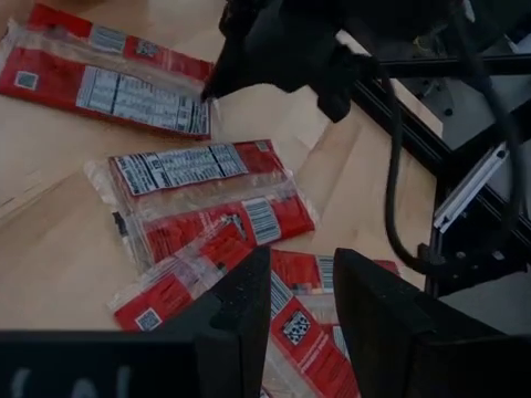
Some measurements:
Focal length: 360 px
Query: what's the side-to-side gap from the fingers to the red popcorn bag at <48, 70>
Reply in plain English.
Result: About 18.7 cm left.
Query: How far sideways must you move the gripper to be aligned with the barcode at <260, 210>? Reply in plain English.
Result: Estimate: 2.2 cm left.
Query: What's the along-axis gap between the gripper tips and the barcode at <260, 210>? Reply in plain English.
Result: 19.6 cm or so.
Query: After going 30 cm forward, am I still short of the red popcorn bag at <48, 70>? True or false?
Result: false
Query: What vertical offset, in the gripper frame, lies between the red popcorn bag at <48, 70> and the gripper's approach axis? Reply in plain English.
Result: 5.8 cm up.
